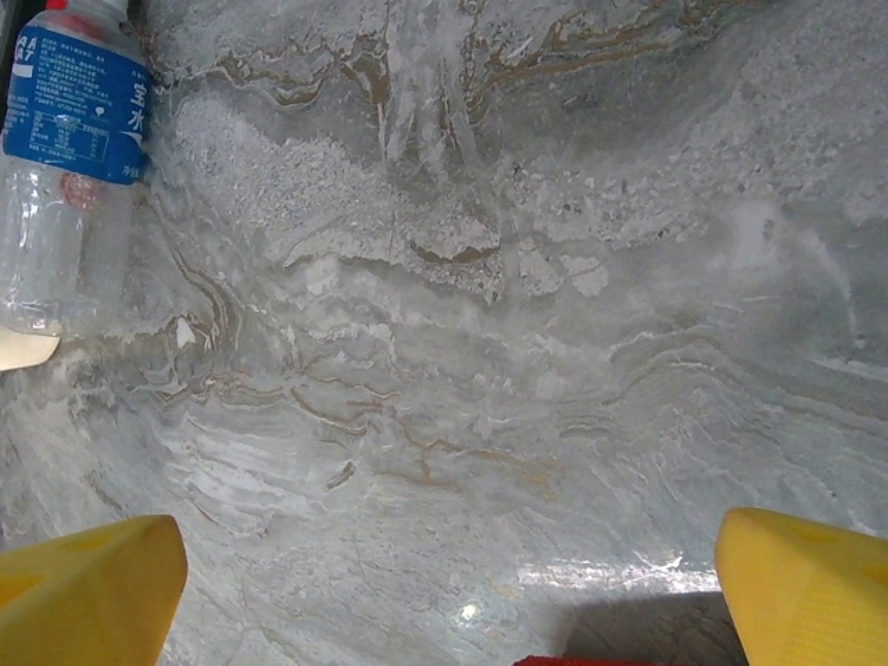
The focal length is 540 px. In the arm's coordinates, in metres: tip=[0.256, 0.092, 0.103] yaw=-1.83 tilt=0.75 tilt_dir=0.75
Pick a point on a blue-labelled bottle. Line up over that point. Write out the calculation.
Blue-labelled bottle: at (75, 125)
Going straight down, the gripper lands at: (635, 431)
Gap right in the picture ≈ -0.281 m
Gap up in the picture ≈ 0.136 m
Picture right, in the arm's axes = (cos(yaw), sin(yaw)) = (cos(-1.83), sin(-1.83)) = (-0.256, -0.967)
Picture up, in the arm's axes = (-sin(yaw), cos(yaw)) = (0.967, -0.256)
Move = gap right * picture right + gap up * picture up = -0.281 * (-0.256, -0.967) + 0.136 * (0.967, -0.256) = (0.203, 0.237) m
Goal = tip + move = (0.256, 0.092) + (0.203, 0.237) = (0.459, 0.329) m
Distance to move = sqrt(0.203^2 + 0.237^2) = 0.312 m
Already lined up (within 0.02 m)? 0.312 >= 0.02, so no
